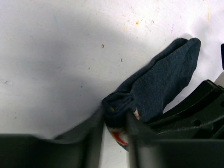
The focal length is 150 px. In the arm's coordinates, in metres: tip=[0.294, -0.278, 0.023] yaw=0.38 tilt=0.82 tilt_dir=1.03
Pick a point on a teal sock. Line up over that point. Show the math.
Teal sock: at (163, 72)
Where the gripper would land: (115, 110)
Error right in the image ≈ 0.074 m
Error up in the image ≈ 0.025 m
Image right, in the arm's axes = (cos(yaw), sin(yaw)) = (cos(0.38), sin(0.38)) = (0.929, 0.371)
Image up, in the arm's axes = (-sin(yaw), cos(yaw)) = (-0.371, 0.929)
Move = error right × image right + error up × image up = 0.074 × (0.929, 0.371) + 0.025 × (-0.371, 0.929) = (0.059, 0.051) m
New position = tip + move = (0.294, -0.278) + (0.059, 0.051) = (0.353, -0.227) m
Distance to move = √(0.059² + 0.051²) = 0.078 m
Lined up already (within 0.02 m)? 0.078 ≥ 0.02, so no
